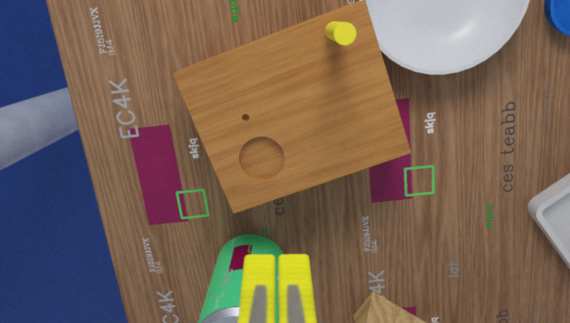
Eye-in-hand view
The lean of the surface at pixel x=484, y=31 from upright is 44 deg.
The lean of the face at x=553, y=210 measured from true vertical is 90 deg.
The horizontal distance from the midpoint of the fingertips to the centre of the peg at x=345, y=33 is 3 in.
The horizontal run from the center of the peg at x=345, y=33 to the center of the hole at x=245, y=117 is 3 in.
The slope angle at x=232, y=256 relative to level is 90 deg.
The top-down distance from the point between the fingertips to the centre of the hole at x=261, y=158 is 1 in.
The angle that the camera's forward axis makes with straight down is 17 deg.
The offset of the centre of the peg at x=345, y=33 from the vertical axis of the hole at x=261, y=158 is 4 in.
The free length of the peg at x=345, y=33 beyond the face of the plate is 3 in.
